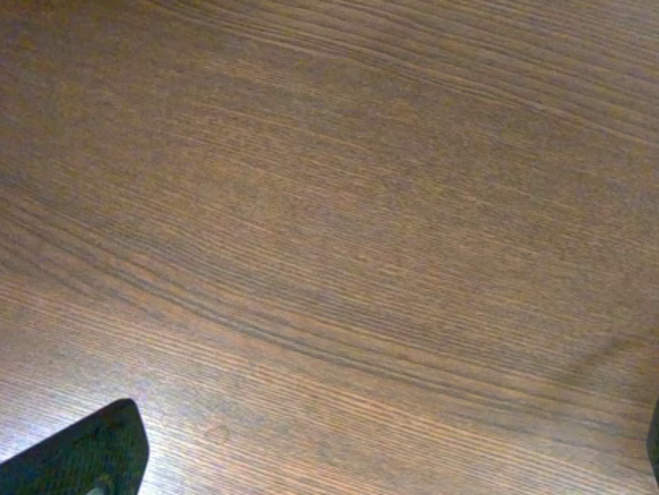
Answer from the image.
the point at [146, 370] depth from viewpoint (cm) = 30.7
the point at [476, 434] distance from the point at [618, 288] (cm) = 11.0
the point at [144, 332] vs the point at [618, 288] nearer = point at [618, 288]
